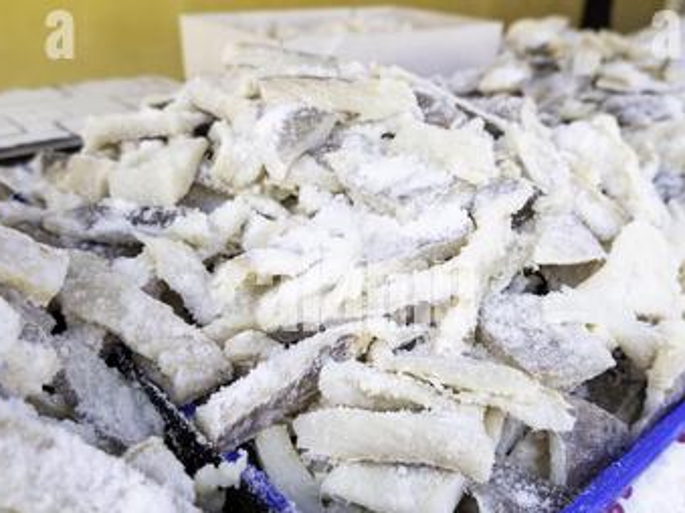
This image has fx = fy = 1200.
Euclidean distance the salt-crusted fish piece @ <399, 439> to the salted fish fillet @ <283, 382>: 10.0 cm
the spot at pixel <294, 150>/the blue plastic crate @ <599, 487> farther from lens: The spot at pixel <294, 150>
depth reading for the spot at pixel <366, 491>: 83.0 cm
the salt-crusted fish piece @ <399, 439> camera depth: 83.7 cm
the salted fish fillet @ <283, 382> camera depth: 87.7 cm
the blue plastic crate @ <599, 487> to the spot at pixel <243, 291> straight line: 32.2 cm
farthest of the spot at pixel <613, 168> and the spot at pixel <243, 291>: The spot at pixel <613, 168>
